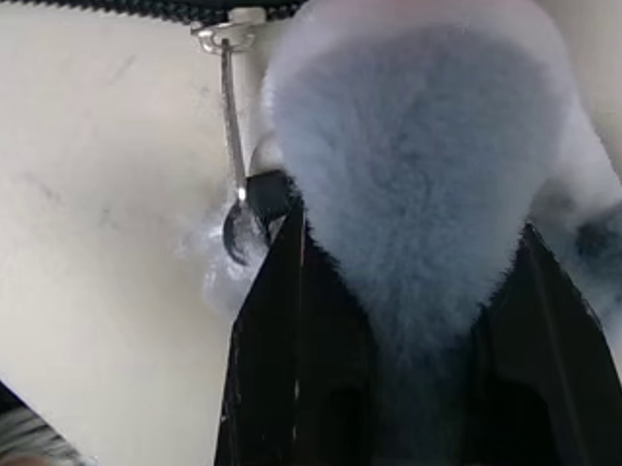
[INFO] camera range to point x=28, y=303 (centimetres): 14.6
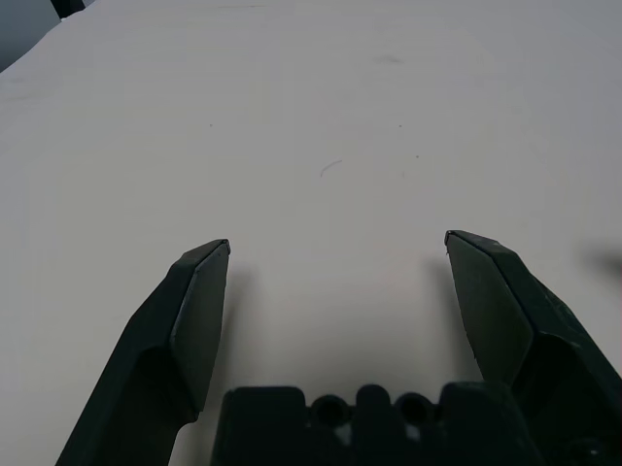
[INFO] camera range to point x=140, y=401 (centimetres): 7.6
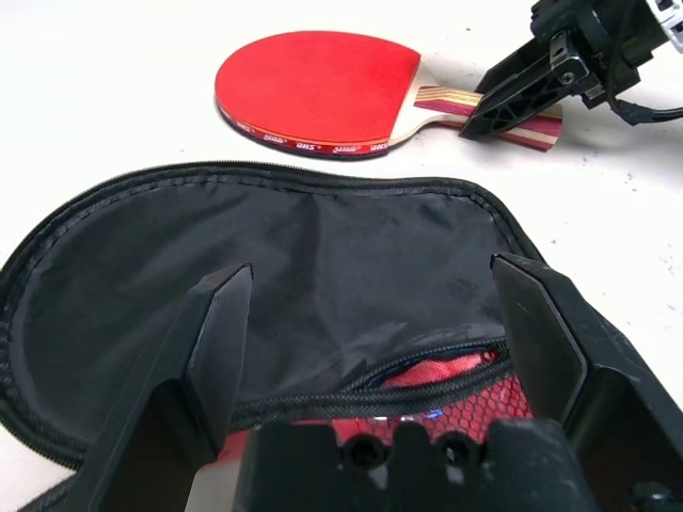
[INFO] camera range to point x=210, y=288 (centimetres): 10.5
